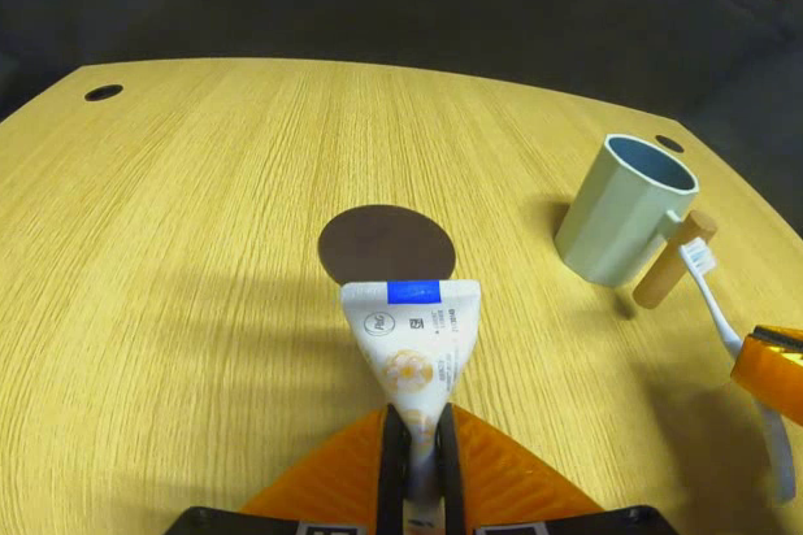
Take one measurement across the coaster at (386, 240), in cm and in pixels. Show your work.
Physical size ≈ 9.1 cm
Edge pixels: (317, 245), (451, 240)
Size in the image = √((451 − 317)² + (245 − 240)²) = 134 px
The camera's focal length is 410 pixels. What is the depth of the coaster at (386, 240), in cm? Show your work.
Distance from the camera = focal length × physical size / size in the image = 410 × 9.1 / 134 = 27.8 cm
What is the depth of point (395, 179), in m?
0.334
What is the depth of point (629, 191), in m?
0.232
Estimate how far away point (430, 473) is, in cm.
10.3
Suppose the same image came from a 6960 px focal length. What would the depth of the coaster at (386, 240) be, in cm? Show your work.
Distance from the camera = focal length × physical size / size in the image = 6960 × 9.1 / 134 = 472.7 cm
